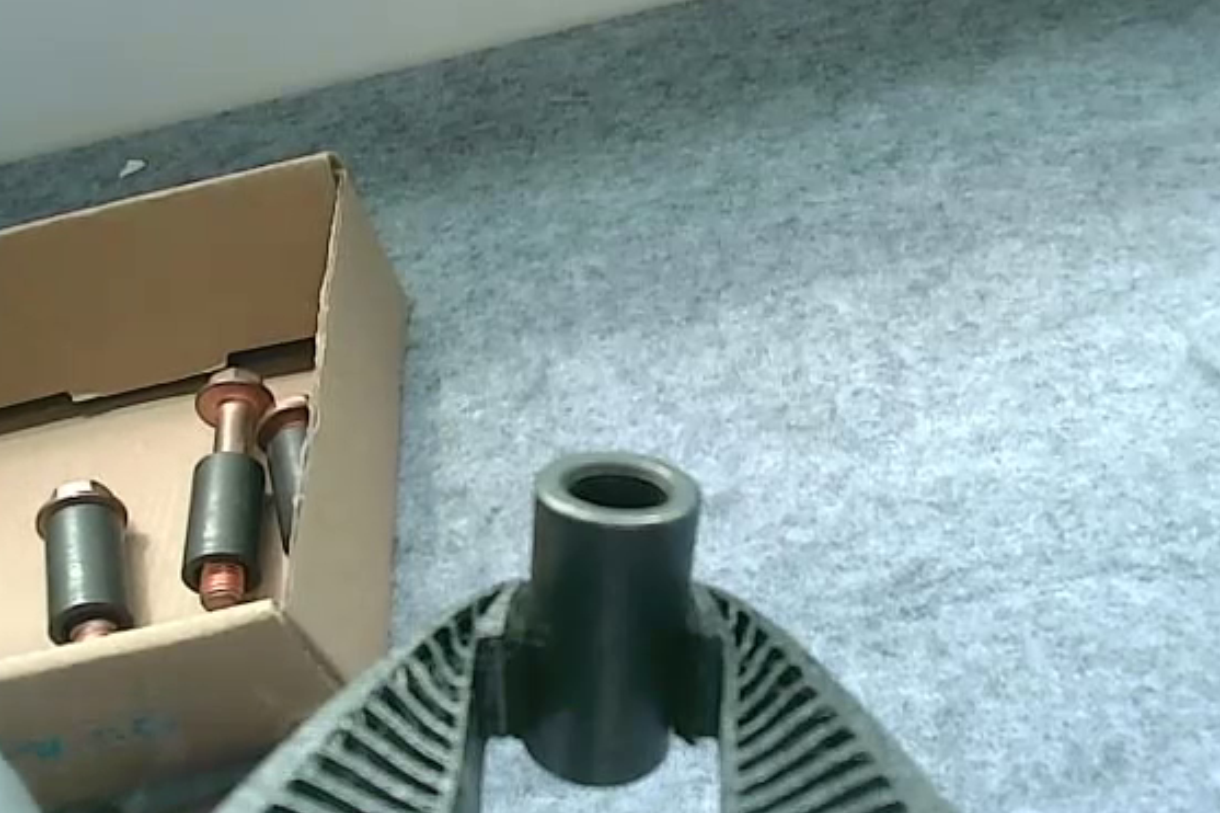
- 8.9 mm wide hole, the black sleeve at x=618, y=551 pass or not
Write 1 for yes and 0 for no.
= 0
- what length is the black sleeve at x=618, y=551
(in millimeters) Just the number.
= 38
